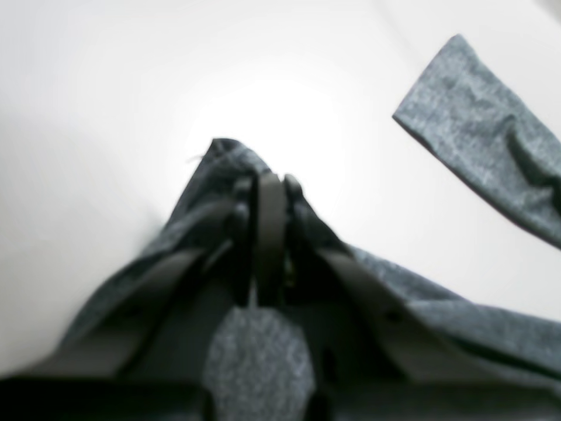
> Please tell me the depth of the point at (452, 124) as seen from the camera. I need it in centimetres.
approx. 26.1 centimetres
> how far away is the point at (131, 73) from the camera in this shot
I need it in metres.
approx. 0.182 metres
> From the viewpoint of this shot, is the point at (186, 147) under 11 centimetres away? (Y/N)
N
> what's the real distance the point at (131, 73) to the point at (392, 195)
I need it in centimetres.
approx. 18.4 centimetres
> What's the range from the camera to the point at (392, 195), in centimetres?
approx. 22.5 centimetres
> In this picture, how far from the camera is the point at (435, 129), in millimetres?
approx. 252 millimetres
